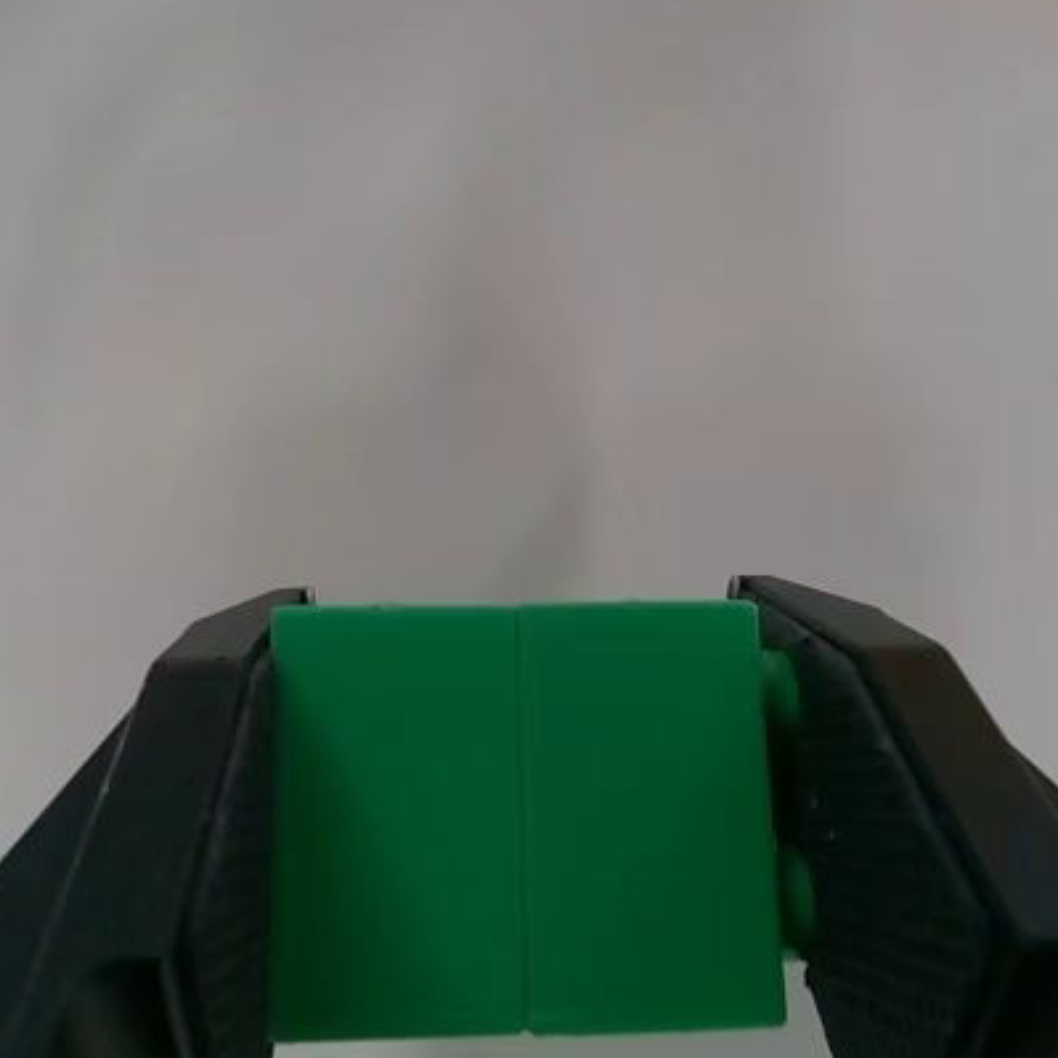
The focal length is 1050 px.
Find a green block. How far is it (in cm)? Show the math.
Location: (653, 884)
Edge pixels: (646, 605), (656, 1029)
Size in pixels = sqrt((656 - 646)^2 + (1029 - 605)^2) = 424 px
Real size ≈ 3.1 cm
Distance = focal length * real size / size in pixels = 1050 * 3.1 / 424 = 7.7 cm
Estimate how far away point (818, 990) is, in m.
0.079
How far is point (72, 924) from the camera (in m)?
0.060
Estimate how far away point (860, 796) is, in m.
0.071
